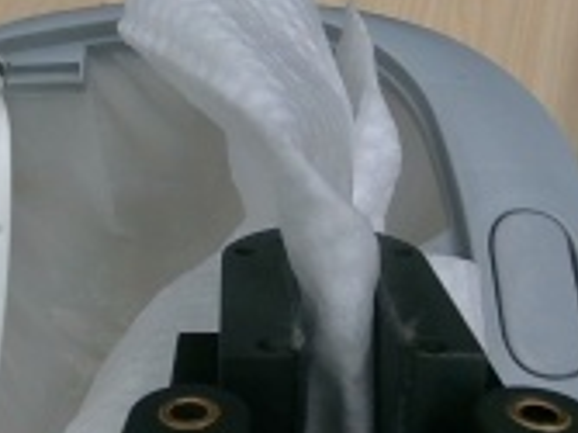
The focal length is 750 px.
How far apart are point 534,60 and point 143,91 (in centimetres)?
34.2

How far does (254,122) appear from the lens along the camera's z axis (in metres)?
0.10

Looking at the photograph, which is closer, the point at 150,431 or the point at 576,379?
the point at 150,431

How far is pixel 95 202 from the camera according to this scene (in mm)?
281

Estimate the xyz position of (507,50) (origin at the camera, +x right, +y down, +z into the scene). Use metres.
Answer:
(0.144, -0.110, 0.511)

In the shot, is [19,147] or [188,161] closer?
[19,147]

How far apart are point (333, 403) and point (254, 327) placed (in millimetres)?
15

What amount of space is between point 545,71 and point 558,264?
35.3 cm

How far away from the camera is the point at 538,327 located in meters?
0.17

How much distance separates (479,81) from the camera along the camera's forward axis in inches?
8.08

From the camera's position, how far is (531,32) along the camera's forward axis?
51.5 cm

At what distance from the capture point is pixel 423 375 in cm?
7.7

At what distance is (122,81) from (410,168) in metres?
0.09

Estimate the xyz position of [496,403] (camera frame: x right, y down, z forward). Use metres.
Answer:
(0.020, 0.018, 0.074)

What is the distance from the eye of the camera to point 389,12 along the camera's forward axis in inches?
20.75

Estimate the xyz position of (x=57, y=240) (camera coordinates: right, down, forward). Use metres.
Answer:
(-0.088, 0.009, 0.281)

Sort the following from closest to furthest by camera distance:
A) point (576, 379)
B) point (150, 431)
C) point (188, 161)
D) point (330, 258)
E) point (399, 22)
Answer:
point (150, 431) → point (330, 258) → point (576, 379) → point (399, 22) → point (188, 161)

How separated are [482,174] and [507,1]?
1.233 feet

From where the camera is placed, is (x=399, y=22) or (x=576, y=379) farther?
(x=399, y=22)

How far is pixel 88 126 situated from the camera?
245 mm

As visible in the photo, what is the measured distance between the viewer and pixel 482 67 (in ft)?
0.68

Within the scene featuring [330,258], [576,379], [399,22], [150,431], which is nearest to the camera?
[150,431]

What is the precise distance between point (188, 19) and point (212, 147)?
0.16 meters
